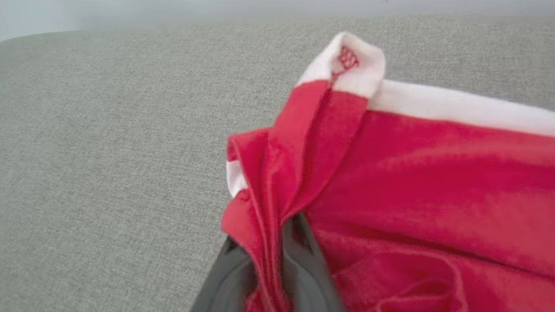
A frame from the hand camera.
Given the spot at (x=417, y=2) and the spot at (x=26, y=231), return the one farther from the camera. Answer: the spot at (x=417, y=2)
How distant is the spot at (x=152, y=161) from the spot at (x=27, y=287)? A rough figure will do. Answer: 10 cm
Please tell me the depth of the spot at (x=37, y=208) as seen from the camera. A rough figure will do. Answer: 19 cm
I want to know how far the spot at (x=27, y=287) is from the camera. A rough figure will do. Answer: 17 cm
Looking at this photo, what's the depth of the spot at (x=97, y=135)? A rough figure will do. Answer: 21 cm
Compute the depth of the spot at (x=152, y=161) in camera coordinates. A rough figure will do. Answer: 19 cm
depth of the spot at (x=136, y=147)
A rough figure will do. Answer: 20 cm
